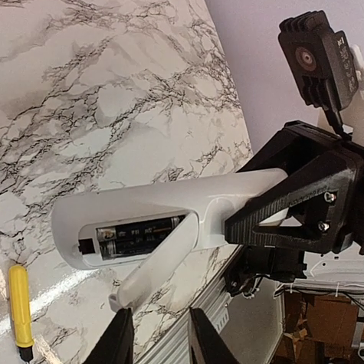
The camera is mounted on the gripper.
Is the pointing axis of your fingers within 0.03 meters of the white strip at (154, 270)? (Y/N) Y
Would lining up on the batteries at (138, 236) mean heading right? (Y/N) N
What's the left-right separation from the fingertips to the yellow-handled screwdriver at (20, 302)? That's 0.128 meters left.
In the gripper frame, what's the up/down move from the current aim to the batteries at (138, 236)? Around 0.012 meters up, I think.
From where this photo was taken, how far away is the yellow-handled screwdriver at (20, 302)? It's roughly 0.199 meters from the lens.
how far forward along the gripper's pointing direction is the batteries at (138, 236) relative to the finger tips 0.042 meters in the pointing direction.
